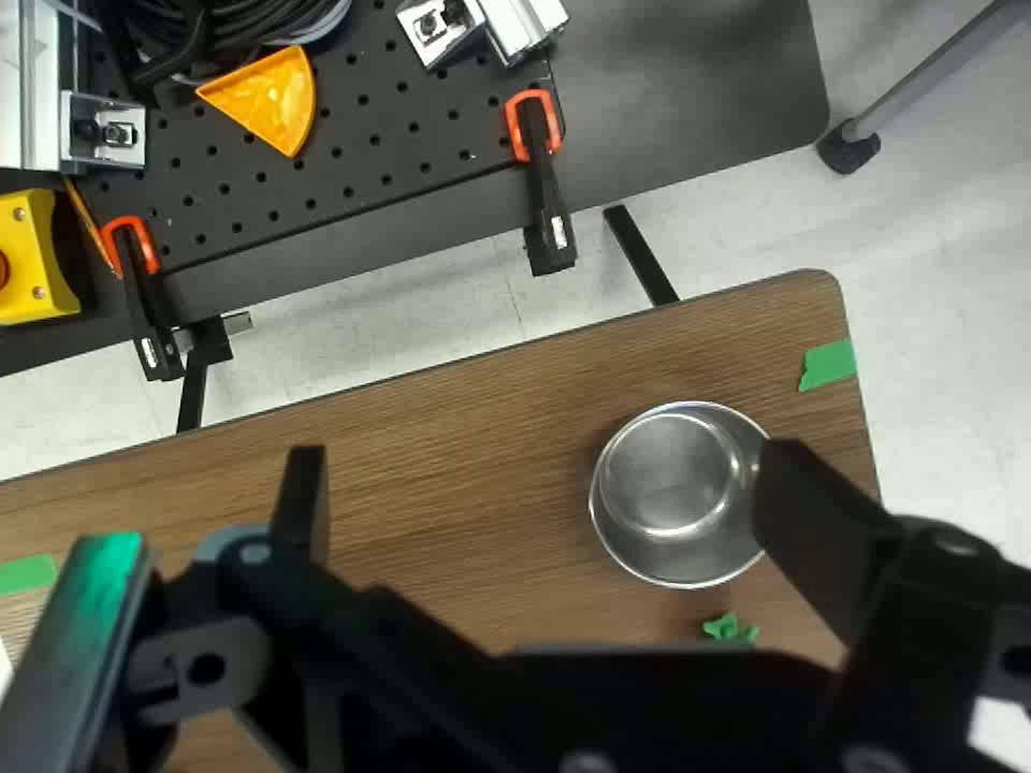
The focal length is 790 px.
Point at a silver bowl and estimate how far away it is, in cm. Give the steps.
Location: (667, 490)
Endpoints: (672, 588), (681, 401)
Size in the image = sqrt((681 - 672)^2 + (588 - 401)^2) = 187 px
Real size ≈ 12.2 cm
Depth = focal length * real size / size in the image = 790 * 12.2 / 187 = 51.5 cm
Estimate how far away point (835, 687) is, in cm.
8.0
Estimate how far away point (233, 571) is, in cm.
11.1
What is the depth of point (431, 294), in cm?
120.3
